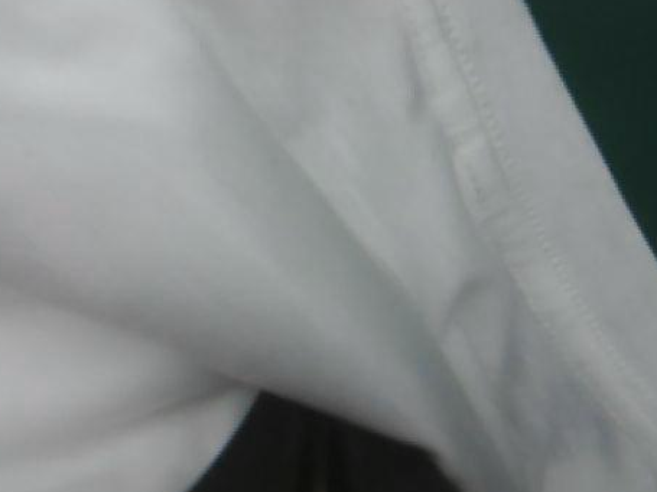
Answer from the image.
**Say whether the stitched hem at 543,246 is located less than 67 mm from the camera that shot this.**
no

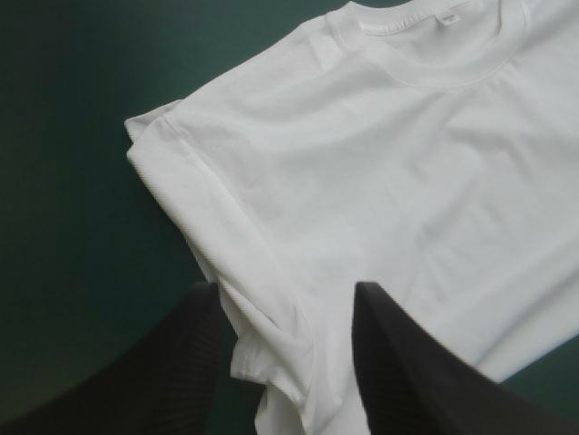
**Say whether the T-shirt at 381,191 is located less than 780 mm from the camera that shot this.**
yes

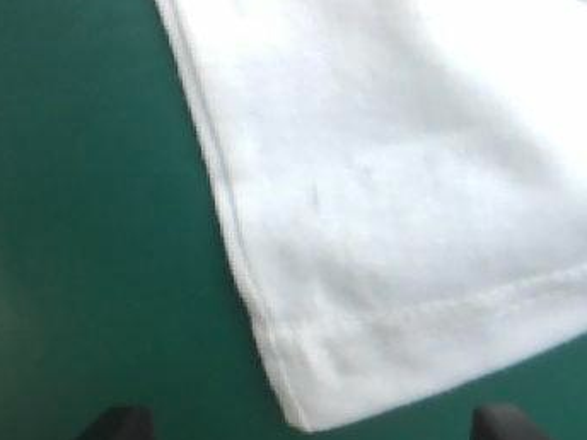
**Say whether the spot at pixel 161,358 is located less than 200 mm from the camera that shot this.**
yes

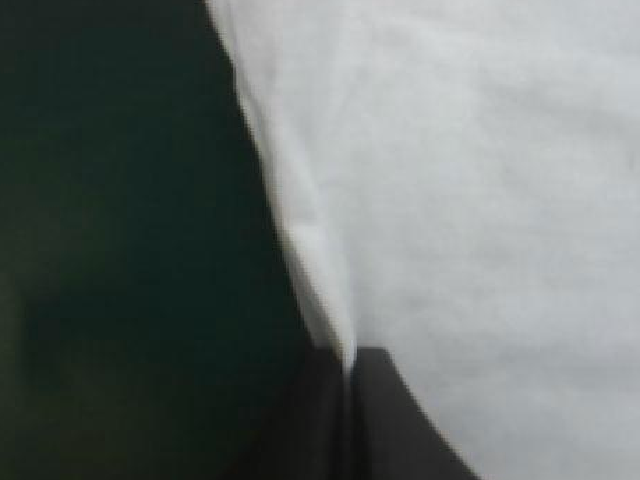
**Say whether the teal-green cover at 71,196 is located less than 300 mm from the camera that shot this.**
yes

